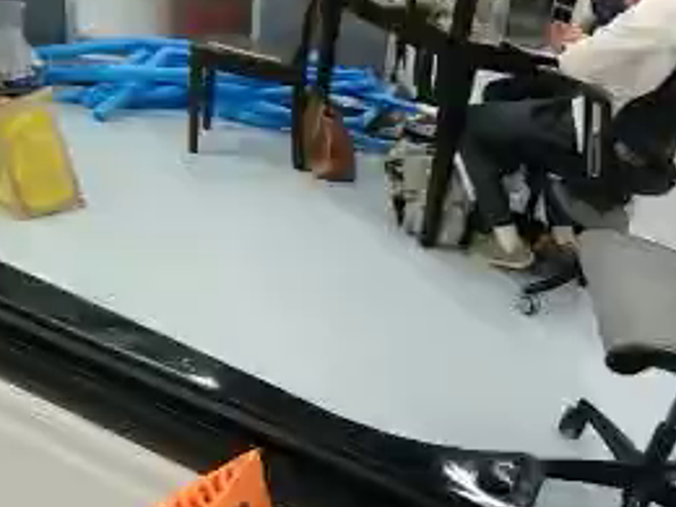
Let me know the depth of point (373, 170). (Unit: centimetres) ~323.2 cm
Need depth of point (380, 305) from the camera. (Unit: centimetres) ~201.8 cm
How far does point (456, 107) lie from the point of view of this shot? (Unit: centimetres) ~223.9 cm
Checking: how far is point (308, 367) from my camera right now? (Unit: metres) ~1.654 m
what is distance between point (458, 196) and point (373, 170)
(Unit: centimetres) ~87.0 cm
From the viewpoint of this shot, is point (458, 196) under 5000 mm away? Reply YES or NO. YES
